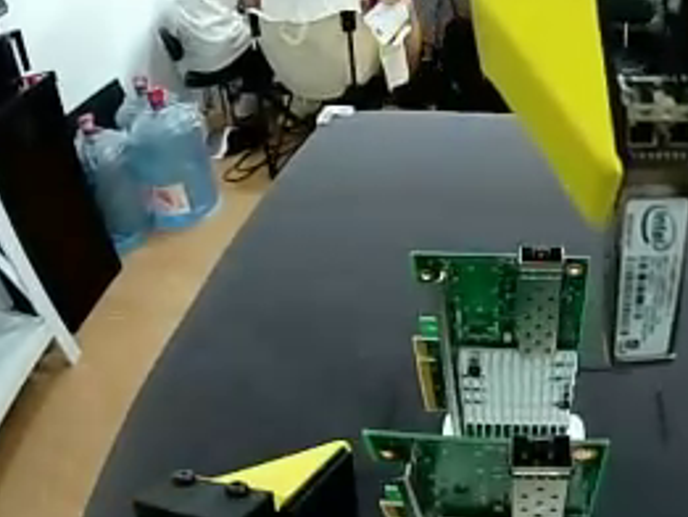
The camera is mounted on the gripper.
How much is the distance from the metal port cage located at <533, 513> to the optical module located at <652, 251>?
Options: 21.6 cm | 14.4 cm | 6.4 cm | 9.6 cm
-> 9.6 cm
whats closer to the camera the metal port cage located at <533, 513> or the optical module located at <652, 251>
Options: the optical module | the metal port cage
-> the optical module
For the surface at <409, 402> and the surface at <483, 452>, which is farther from the camera?
Options: the surface at <409, 402> | the surface at <483, 452>
-> the surface at <409, 402>
Determine whether the surface at <615, 462> or the surface at <246, 162> is closer to the camera.
Options: the surface at <615, 462> | the surface at <246, 162>
-> the surface at <615, 462>
Need depth of the surface at <183, 193> from the camera.
Options: 195.5 cm | 136.4 cm
-> 195.5 cm
Checking: how far is the surface at <507, 191> from my camera right now?
Options: 48.6 cm | 101.3 cm
-> 48.6 cm
